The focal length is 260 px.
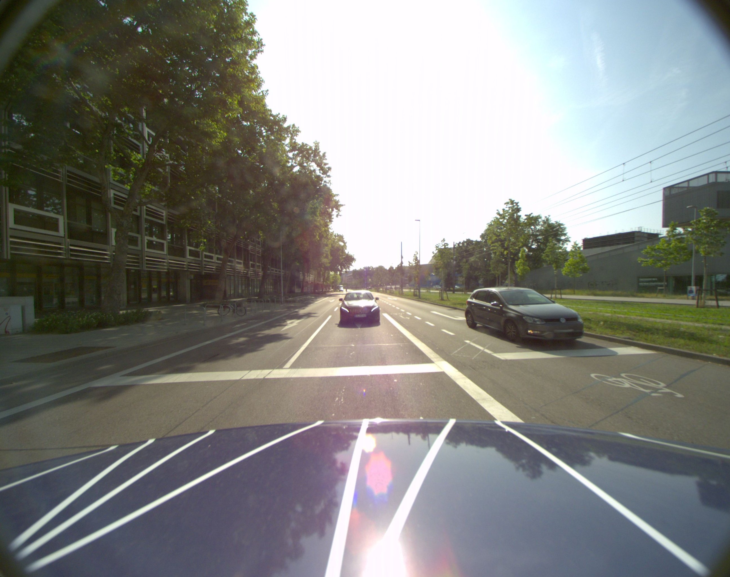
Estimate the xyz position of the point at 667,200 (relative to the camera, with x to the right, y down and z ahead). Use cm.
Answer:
(3674, -1112, 3132)

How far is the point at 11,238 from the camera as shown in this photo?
457 inches

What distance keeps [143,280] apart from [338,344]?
2602 cm

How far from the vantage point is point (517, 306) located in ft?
26.5

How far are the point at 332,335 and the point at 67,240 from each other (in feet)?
53.5

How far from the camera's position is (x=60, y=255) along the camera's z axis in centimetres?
1360

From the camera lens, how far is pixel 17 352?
706 centimetres

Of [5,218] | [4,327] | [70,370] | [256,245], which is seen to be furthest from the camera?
[256,245]

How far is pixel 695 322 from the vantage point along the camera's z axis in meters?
9.28

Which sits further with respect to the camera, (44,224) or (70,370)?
(44,224)

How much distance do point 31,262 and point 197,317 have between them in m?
9.73

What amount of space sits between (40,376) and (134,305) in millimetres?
21447

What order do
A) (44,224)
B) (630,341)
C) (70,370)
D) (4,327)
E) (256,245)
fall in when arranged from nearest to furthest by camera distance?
(70,370) → (630,341) → (4,327) → (44,224) → (256,245)

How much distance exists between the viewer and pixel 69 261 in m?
14.5

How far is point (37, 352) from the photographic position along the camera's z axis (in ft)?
23.1

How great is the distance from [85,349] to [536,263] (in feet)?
262

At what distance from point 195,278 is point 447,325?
32974mm

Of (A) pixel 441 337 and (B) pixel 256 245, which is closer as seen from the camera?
(A) pixel 441 337

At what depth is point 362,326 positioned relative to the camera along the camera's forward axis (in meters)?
11.4

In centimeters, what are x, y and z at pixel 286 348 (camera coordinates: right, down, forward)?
(-232, 166, 745)

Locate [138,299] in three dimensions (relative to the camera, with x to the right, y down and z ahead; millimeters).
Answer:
(-20929, 768, 23523)

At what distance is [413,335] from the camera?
8883mm

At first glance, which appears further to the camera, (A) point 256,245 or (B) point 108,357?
(A) point 256,245
